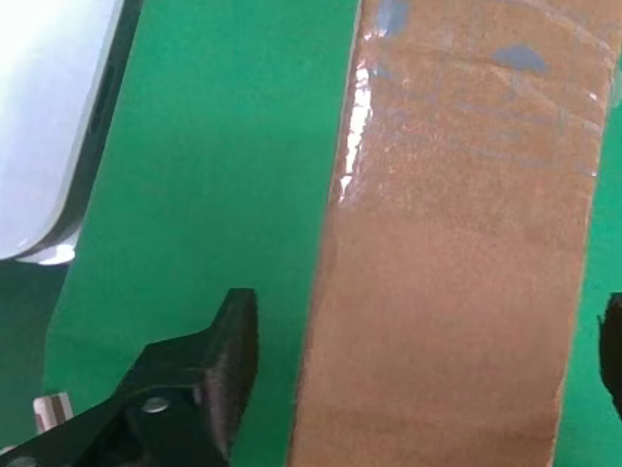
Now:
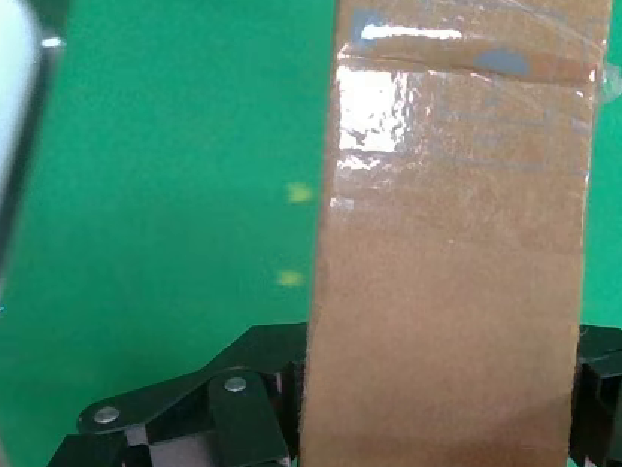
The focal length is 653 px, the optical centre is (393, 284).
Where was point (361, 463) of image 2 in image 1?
moved
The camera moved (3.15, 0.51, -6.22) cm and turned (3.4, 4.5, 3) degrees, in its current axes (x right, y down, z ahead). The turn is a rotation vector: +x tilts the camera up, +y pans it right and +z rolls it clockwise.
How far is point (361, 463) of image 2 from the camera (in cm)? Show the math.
Match in image 1: it moved, so can't triangulate
Estimated depth ≈ 12.3 cm
